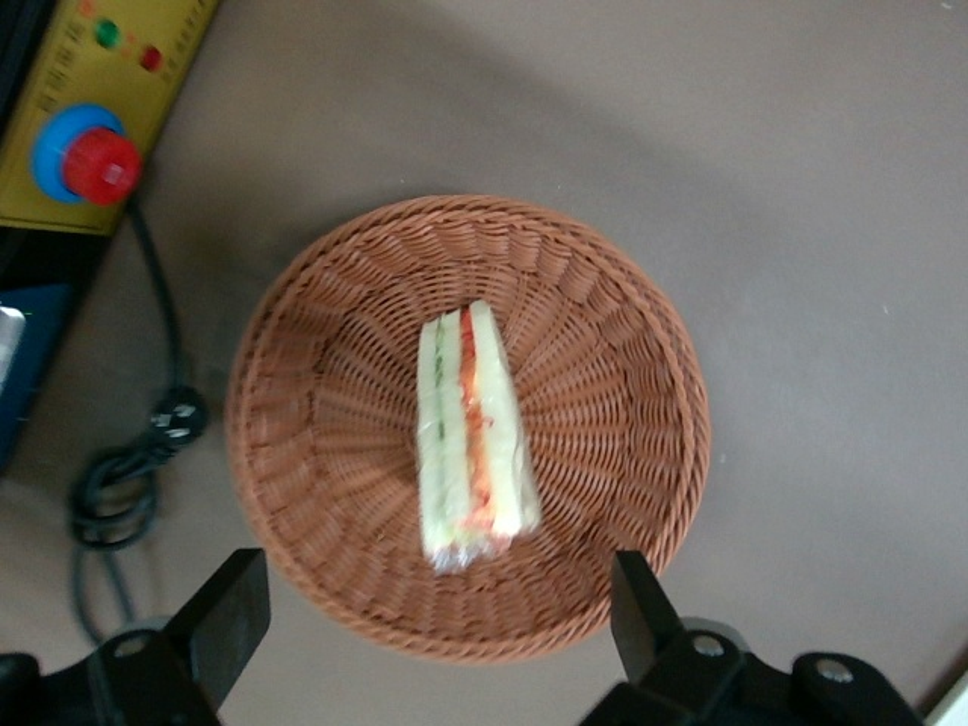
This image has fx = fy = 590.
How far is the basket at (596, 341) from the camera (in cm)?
36.6
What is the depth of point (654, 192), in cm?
37.4
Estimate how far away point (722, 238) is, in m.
0.376
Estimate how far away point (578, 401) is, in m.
0.383
